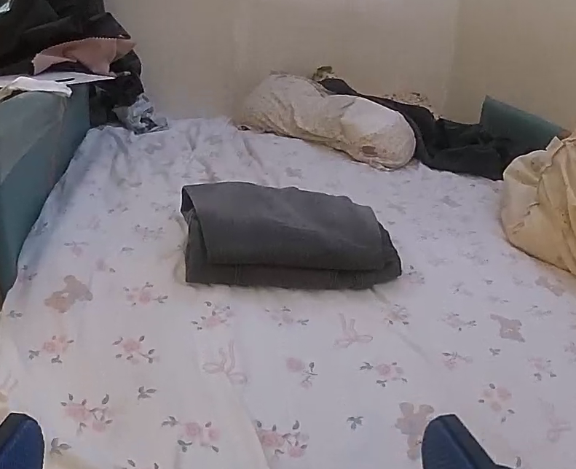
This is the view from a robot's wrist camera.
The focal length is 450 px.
Which one is closer to the lens, the pillow @ (x=331, y=120) or the point at (x=454, y=248), in this image? -> point at (x=454, y=248)
How far away from the viewer does the spot @ (x=288, y=248) sit (centimeters)? Number only. -> 58.7
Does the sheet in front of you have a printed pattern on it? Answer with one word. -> Yes
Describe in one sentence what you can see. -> A folded piece of fabric lies on a floral sheet, with bundled cloth and other fabric items around the edges near a plain wall.
How far from the spot @ (x=288, y=248) is the pillow @ (x=331, y=120) (centimeters)? Number only. -> 80.3
Depth reading at the point at (x=9, y=60) (centimeters)? Number only. -> 84.4
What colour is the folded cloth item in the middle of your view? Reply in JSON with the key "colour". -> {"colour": "dark grey"}
